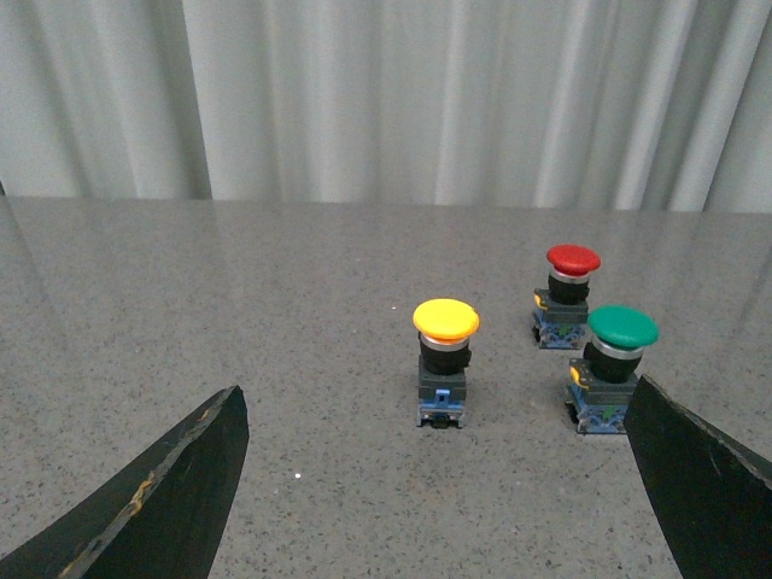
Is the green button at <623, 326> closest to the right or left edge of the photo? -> Right.
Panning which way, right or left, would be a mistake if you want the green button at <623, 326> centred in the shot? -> Left.
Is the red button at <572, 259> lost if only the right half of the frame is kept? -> No.
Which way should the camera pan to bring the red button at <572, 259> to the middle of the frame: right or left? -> Right.
